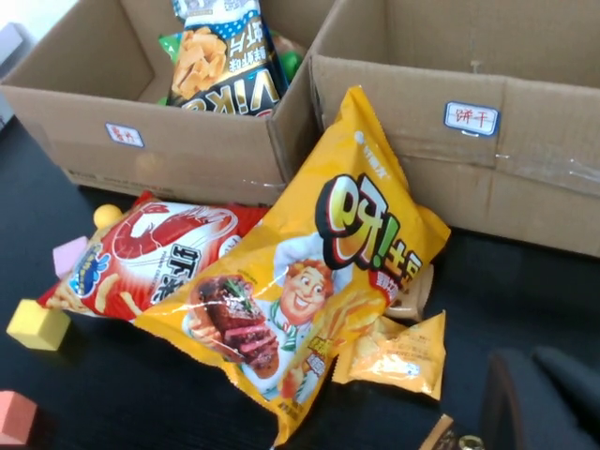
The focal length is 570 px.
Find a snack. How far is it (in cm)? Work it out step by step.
Pixel: (226, 61)
Endpoints: (178, 53), (279, 59)
Size in pixels = sqrt((279 - 178)**2 + (59 - 53)**2) = 101 px
Actual size ~ 10.4 cm
Depth = focal length * actual size / size in pixels = 570 * 10.4 / 101 = 58.7 cm
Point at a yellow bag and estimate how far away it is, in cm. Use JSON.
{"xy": [319, 272], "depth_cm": 41.8}
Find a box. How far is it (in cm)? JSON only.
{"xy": [198, 159], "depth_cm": 54.6}
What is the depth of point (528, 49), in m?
0.57
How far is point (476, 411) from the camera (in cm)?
45.7
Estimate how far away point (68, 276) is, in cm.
53.5
